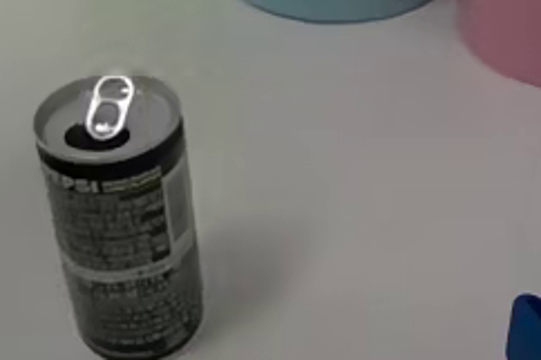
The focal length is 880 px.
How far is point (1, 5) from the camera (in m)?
0.612
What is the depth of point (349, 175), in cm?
42.5
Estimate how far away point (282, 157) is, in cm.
44.2
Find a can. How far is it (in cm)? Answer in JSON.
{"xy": [117, 222], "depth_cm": 30.1}
